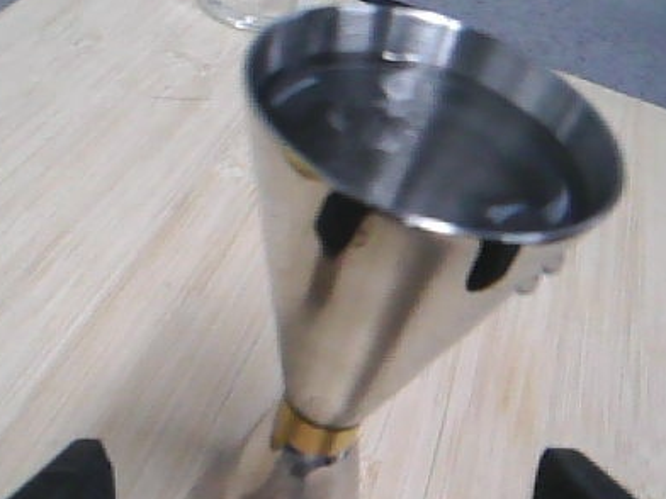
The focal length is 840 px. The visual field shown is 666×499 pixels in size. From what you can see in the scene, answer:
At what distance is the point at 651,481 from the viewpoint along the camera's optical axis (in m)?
0.22

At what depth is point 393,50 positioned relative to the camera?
0.12 metres

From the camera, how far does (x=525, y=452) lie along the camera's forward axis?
21.4 cm

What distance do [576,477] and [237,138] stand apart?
0.20m

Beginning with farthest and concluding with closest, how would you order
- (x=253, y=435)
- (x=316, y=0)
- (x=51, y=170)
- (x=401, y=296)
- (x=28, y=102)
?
1. (x=316, y=0)
2. (x=28, y=102)
3. (x=51, y=170)
4. (x=253, y=435)
5. (x=401, y=296)

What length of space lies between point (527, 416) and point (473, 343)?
0.03m

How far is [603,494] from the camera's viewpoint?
3.86 inches

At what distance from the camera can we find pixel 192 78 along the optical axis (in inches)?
11.98

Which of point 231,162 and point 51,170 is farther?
point 231,162

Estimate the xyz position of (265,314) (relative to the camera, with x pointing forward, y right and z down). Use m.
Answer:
(0.229, -0.018, 0.018)

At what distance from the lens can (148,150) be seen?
268 mm

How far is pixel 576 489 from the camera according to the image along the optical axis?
10.1 centimetres

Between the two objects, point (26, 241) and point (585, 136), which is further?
point (26, 241)

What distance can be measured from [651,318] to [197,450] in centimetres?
15.2

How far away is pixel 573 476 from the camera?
103 millimetres

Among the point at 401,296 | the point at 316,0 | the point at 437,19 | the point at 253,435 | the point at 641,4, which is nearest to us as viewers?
the point at 401,296

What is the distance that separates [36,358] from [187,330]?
38 mm

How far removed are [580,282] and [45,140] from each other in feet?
0.57

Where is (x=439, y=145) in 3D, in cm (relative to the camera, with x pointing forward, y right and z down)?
(11.1, 1.4, -1.4)

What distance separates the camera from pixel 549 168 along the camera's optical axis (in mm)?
108

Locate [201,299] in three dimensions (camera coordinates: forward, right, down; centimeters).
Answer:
(22.7, -3.6, 1.4)

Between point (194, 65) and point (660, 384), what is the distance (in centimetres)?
19.3

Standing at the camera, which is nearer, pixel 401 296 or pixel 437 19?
pixel 401 296
